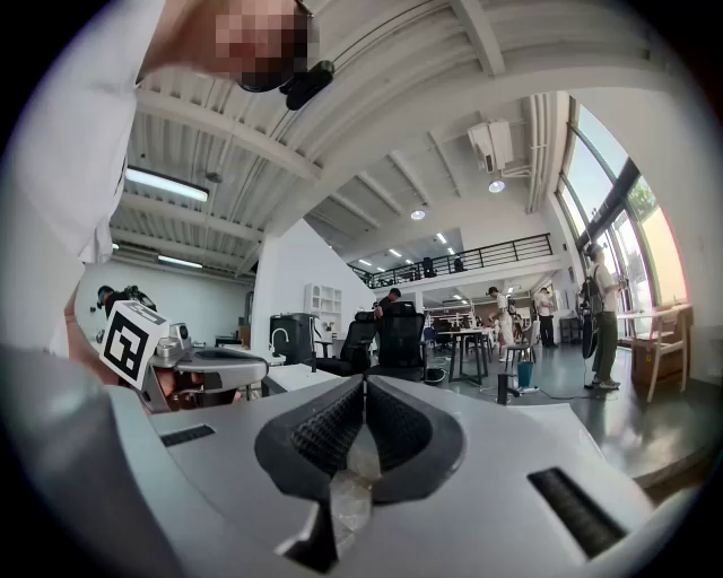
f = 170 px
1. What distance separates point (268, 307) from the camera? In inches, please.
roughly 101.4 inches
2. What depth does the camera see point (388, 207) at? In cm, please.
roughly 722.7 centimeters
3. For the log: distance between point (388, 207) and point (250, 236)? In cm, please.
roughly 617.6 centimeters
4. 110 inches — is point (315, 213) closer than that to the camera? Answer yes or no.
no
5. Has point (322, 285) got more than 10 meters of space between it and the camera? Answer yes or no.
no
